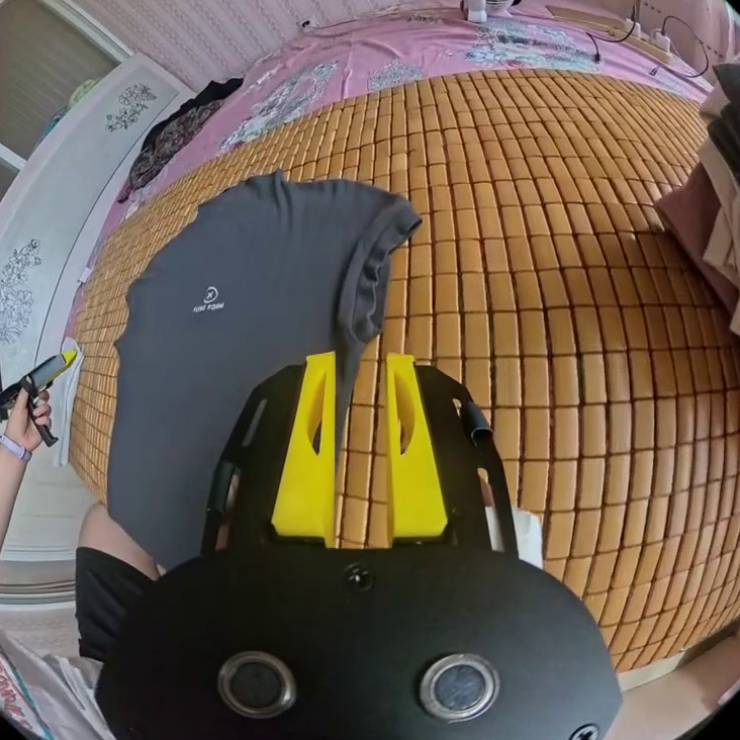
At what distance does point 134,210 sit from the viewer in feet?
2.173

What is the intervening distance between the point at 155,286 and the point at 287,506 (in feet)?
1.837

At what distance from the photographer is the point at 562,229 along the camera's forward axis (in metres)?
0.208

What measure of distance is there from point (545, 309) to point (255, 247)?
1.151 feet

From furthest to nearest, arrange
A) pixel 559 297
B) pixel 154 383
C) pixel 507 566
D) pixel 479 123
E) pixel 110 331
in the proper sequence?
pixel 110 331 → pixel 154 383 → pixel 479 123 → pixel 559 297 → pixel 507 566

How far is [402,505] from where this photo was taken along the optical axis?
0.064 meters

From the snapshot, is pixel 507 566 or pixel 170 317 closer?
pixel 507 566

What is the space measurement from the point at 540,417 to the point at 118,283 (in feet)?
2.872

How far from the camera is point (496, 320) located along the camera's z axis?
0.698 feet

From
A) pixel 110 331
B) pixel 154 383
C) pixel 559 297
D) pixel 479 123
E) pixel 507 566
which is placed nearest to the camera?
pixel 507 566

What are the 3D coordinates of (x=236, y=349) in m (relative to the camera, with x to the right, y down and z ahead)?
(-0.156, -0.023, 0.306)

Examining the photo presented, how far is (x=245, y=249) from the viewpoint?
35.0cm

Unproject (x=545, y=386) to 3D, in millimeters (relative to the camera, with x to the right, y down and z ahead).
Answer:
(132, 14, 190)

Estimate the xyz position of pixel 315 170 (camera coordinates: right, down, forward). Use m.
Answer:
(-0.077, -0.288, 0.342)

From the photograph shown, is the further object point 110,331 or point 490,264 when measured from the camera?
point 110,331

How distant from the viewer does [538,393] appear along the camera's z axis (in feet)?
0.626

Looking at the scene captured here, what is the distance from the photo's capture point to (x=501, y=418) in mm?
197

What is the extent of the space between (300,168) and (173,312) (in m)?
0.302

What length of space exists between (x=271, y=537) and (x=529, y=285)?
9.65 inches

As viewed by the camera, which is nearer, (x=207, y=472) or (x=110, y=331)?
(x=207, y=472)

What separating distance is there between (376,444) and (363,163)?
1.115 feet

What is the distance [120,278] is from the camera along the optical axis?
52.9cm

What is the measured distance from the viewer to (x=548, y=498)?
0.567 ft
